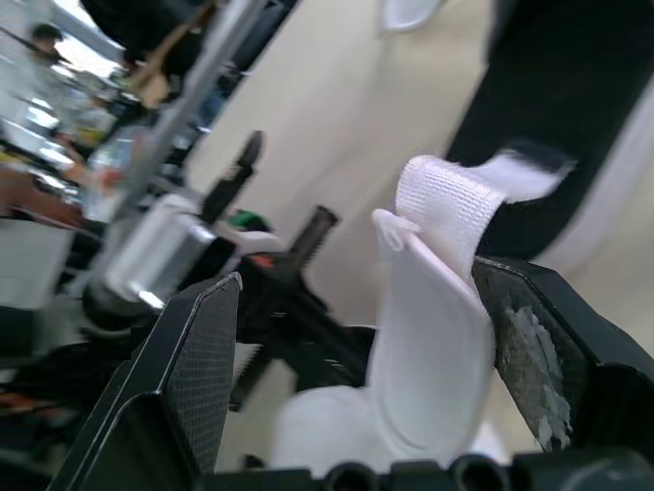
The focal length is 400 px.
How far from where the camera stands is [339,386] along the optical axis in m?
0.18

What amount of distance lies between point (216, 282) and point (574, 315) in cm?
7.2

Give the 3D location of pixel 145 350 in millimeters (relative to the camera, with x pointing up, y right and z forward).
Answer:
(-17, -32, 67)

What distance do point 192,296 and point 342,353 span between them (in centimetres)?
11.3

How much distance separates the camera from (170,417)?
0.06 metres

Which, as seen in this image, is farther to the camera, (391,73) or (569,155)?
(391,73)

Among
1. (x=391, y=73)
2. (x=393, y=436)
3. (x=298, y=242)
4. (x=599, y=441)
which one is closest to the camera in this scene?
(x=599, y=441)

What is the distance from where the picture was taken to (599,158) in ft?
0.47

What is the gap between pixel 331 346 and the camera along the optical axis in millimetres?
185

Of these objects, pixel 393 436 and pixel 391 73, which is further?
pixel 391 73

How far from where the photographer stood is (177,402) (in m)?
0.06

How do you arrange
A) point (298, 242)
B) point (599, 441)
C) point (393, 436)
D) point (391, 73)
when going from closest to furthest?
1. point (599, 441)
2. point (393, 436)
3. point (298, 242)
4. point (391, 73)

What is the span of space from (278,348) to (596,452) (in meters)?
0.16

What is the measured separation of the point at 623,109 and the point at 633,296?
0.07 m

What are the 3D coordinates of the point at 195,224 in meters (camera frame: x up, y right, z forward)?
(0.009, -0.050, 0.148)

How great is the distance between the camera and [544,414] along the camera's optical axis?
0.229ft

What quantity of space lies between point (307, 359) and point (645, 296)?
137 mm

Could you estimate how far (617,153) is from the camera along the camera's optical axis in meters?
0.14

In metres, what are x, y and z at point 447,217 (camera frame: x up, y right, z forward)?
(0.009, 0.031, 0.104)

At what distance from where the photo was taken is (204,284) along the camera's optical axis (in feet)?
0.30

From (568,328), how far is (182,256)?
12.6 centimetres

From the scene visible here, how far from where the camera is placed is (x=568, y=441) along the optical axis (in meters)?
0.07
